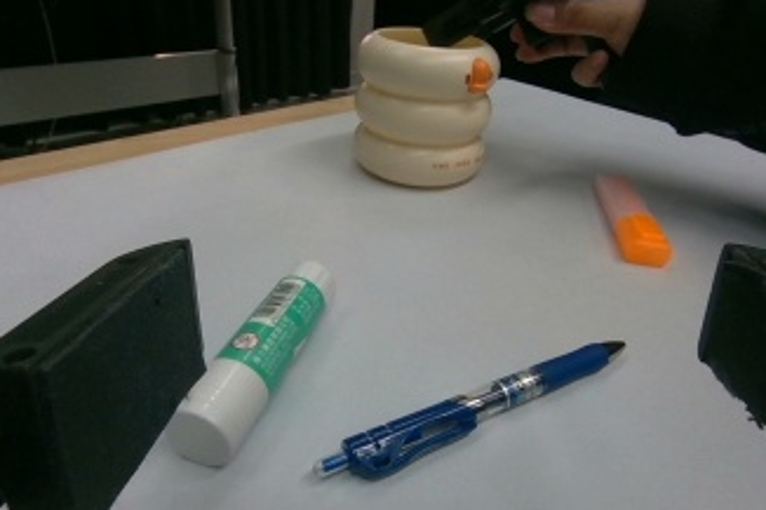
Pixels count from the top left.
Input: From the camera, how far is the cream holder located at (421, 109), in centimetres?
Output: 34.5 centimetres.
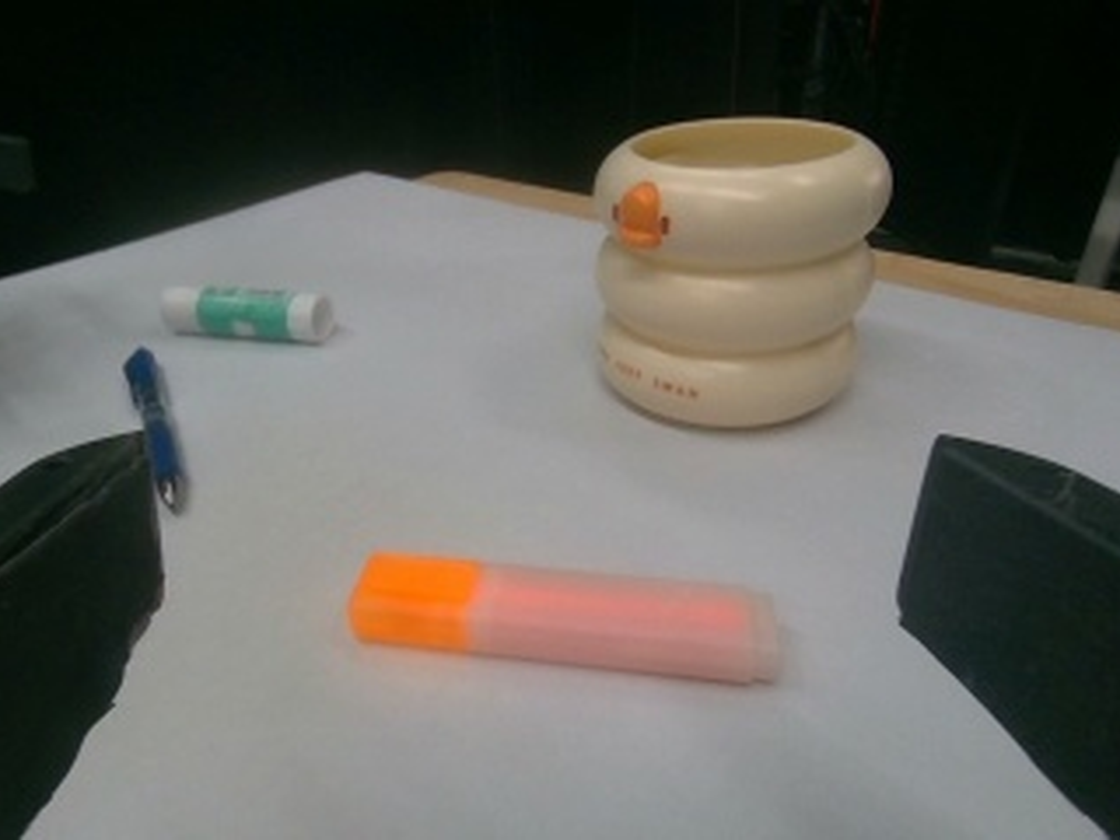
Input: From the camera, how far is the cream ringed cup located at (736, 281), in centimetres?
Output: 26.0 centimetres.
